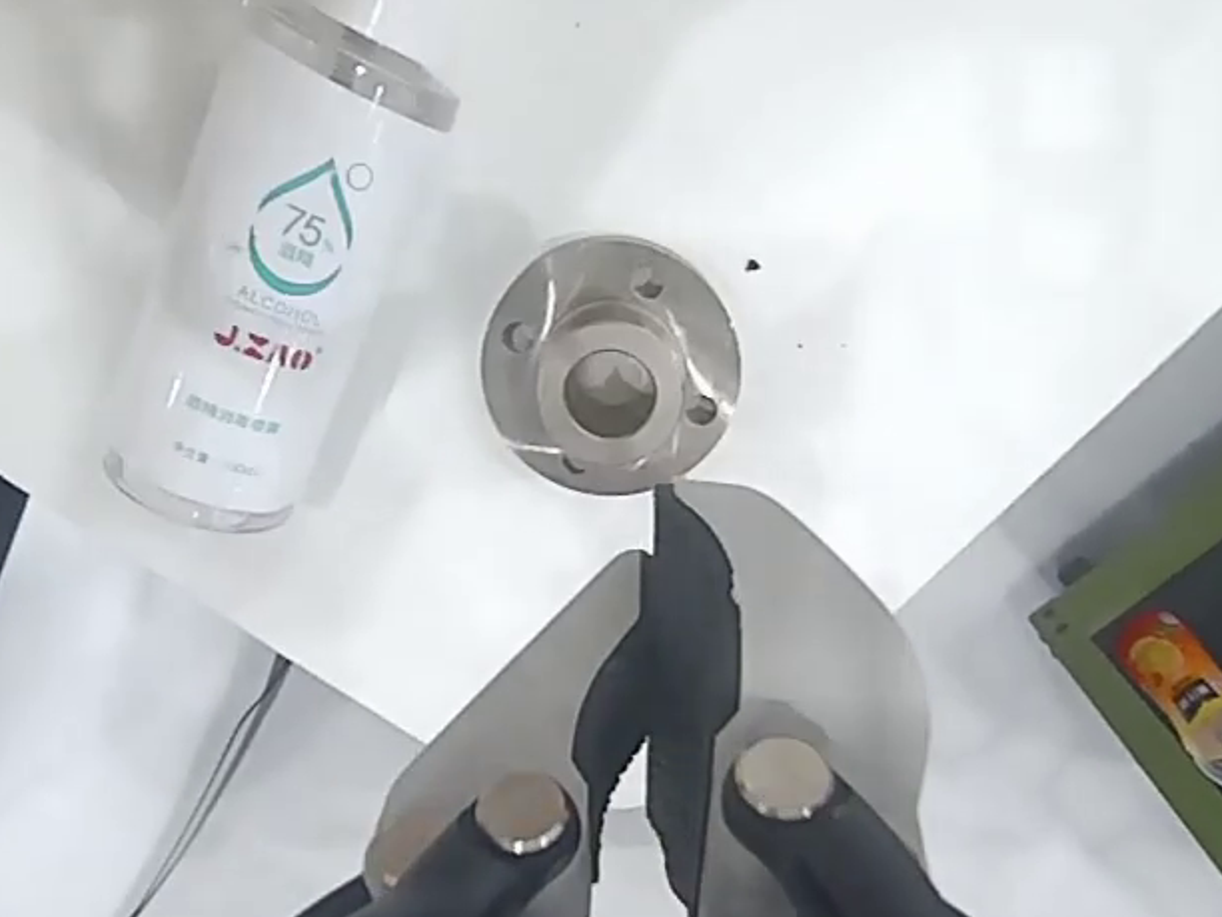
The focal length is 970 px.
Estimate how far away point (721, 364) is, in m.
0.212
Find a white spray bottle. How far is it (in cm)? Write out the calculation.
Pixel: (314, 174)
Endpoints: (210, 103), (438, 179)
Apparent span = sqrt((438 - 210)^2 + (179 - 103)^2) = 240 px
Real span ≈ 4.0 cm
Depth = focal length * real span / apparent span = 970 * 4.0 / 240 = 16.2 cm
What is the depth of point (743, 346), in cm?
21.4
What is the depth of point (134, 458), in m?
0.187
